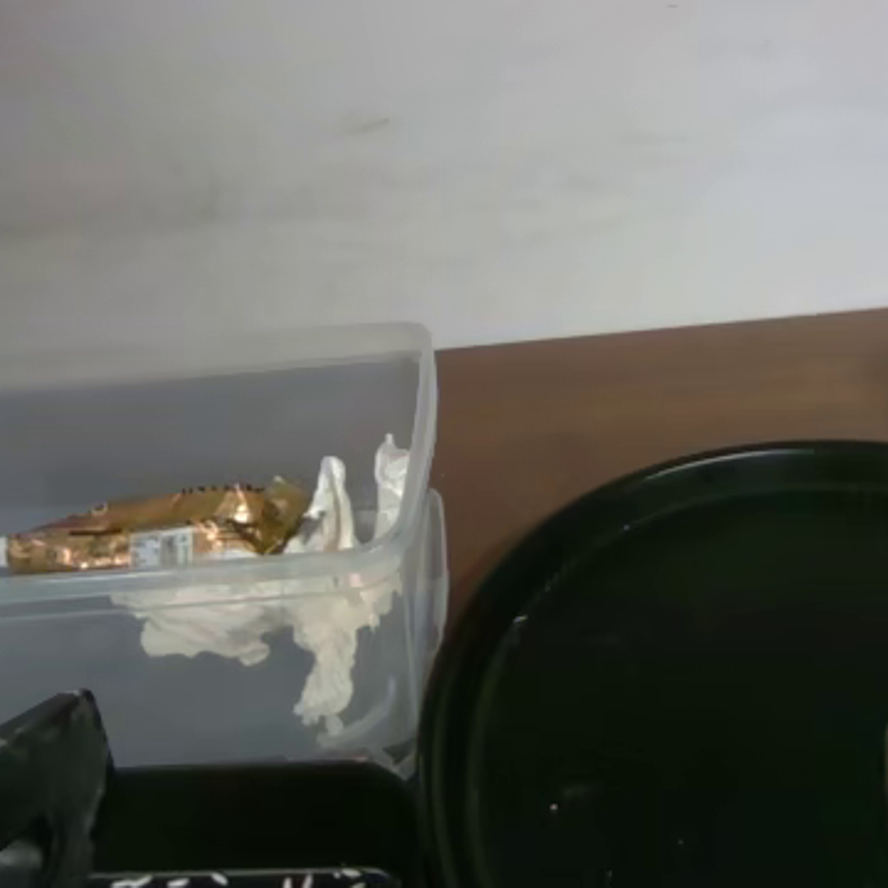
**right of the claw: the brown-gold wrapper at <201, 521>? Write 1 for yes and 0 for no.**
0

**Compute the distance along the gripper's forward axis from the finger tips to the brown-gold wrapper at <201, 521>.**
Approximately 255 millimetres.

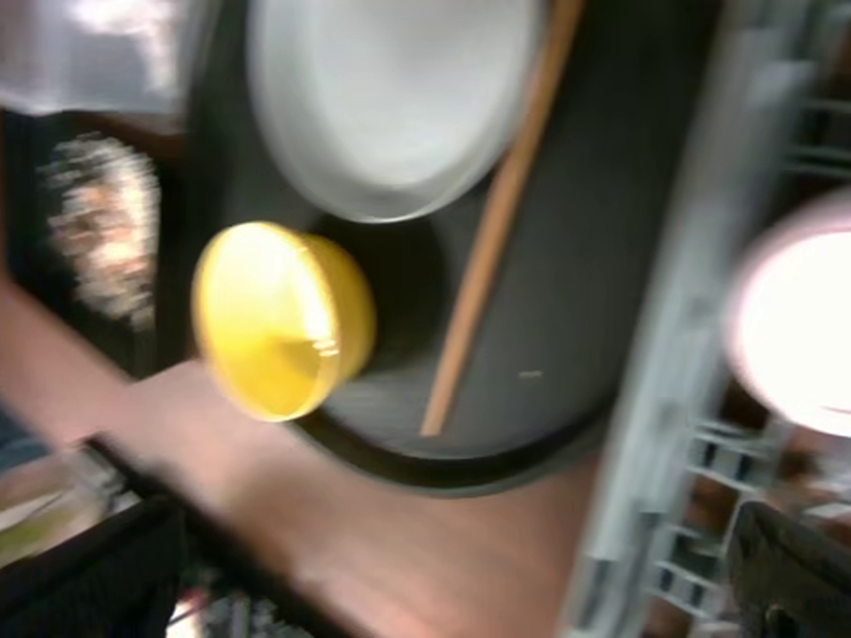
**right of the claw: the wooden chopstick at <513, 174>? Write 1 for yes and 0 for no.**
1

**Compute the distance along the gripper's forward axis from the finger tips to the shallow black tray at <552, 342>.**
Approximately 190 millimetres.

